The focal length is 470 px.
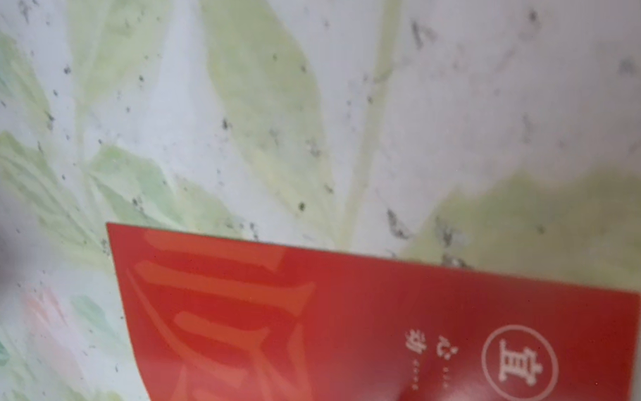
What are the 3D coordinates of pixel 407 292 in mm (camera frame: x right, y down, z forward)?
(18, 17, 94)

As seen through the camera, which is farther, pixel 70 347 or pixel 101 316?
pixel 70 347

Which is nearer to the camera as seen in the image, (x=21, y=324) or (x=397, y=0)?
(x=397, y=0)

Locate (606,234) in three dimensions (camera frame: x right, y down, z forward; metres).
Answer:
(0.045, 0.004, 0.067)

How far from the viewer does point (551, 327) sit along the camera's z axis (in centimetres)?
7.5

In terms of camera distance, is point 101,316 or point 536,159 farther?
point 101,316

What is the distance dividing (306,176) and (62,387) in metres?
0.176

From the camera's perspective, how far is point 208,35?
11.3cm

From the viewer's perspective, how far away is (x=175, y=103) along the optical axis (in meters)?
0.126

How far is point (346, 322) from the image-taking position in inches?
4.21

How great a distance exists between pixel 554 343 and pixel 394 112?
0.158ft

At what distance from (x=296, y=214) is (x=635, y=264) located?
7.0 centimetres

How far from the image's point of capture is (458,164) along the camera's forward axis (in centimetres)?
8.2

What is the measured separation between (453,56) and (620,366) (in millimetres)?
56

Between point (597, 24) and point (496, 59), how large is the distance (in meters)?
0.015

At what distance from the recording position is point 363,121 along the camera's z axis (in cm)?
9.3

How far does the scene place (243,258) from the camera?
0.124m

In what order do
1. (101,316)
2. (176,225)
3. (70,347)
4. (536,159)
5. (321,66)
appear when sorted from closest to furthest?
(536,159) → (321,66) → (176,225) → (101,316) → (70,347)

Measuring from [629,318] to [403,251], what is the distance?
0.043m

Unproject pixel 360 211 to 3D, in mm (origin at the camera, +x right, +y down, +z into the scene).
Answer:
(9, 2, 98)

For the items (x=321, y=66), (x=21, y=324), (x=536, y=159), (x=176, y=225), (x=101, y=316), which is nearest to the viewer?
(x=536, y=159)

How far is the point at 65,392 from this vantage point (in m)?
0.222

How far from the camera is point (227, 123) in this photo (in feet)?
0.381
